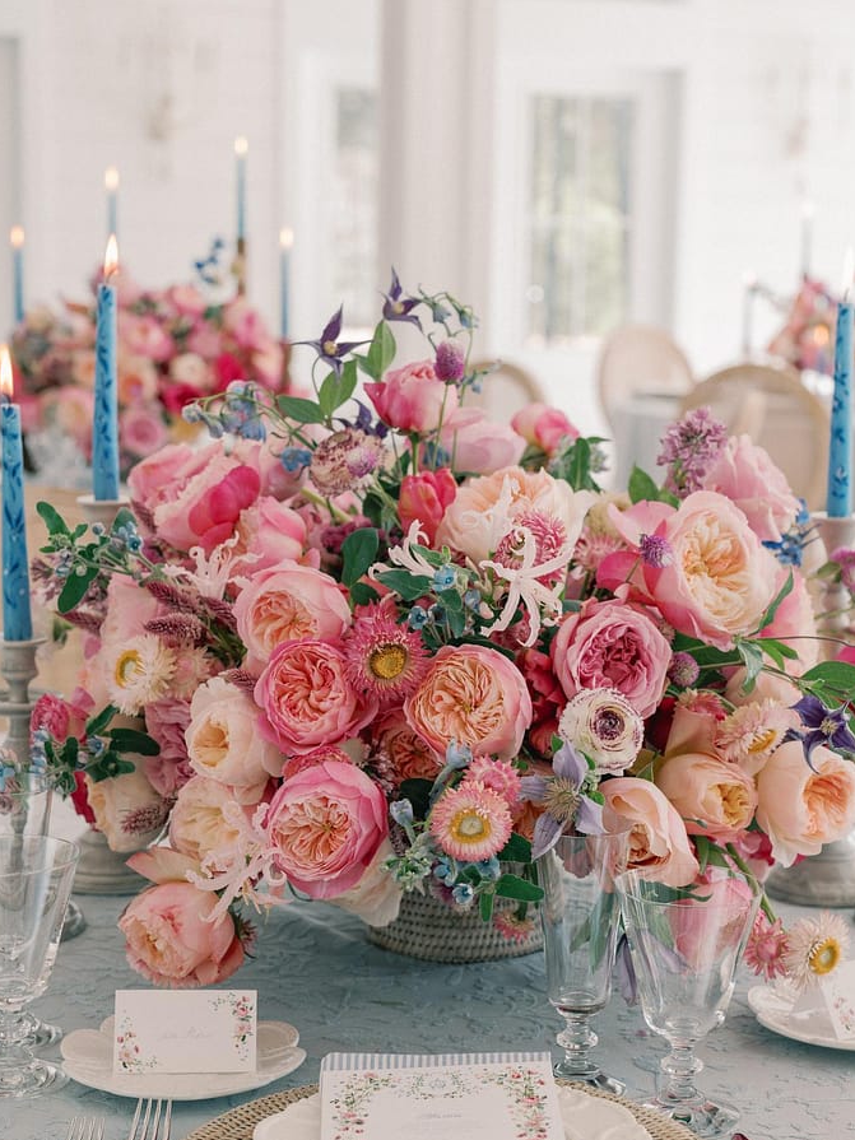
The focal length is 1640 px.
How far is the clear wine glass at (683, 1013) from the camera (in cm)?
90.4
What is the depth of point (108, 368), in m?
1.251
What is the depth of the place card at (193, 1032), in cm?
99.0
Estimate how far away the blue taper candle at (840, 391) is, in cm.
128.5
